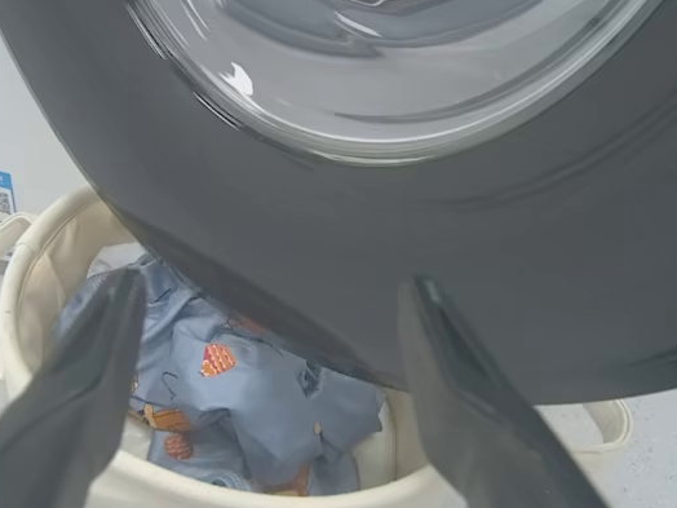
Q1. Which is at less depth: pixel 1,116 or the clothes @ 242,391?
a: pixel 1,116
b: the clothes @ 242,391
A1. b

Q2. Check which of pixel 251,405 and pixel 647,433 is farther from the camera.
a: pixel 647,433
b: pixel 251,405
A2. a

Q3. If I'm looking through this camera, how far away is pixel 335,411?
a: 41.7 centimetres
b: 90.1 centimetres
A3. a

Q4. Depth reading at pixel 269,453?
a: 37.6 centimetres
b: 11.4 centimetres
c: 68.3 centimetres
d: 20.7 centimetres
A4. a

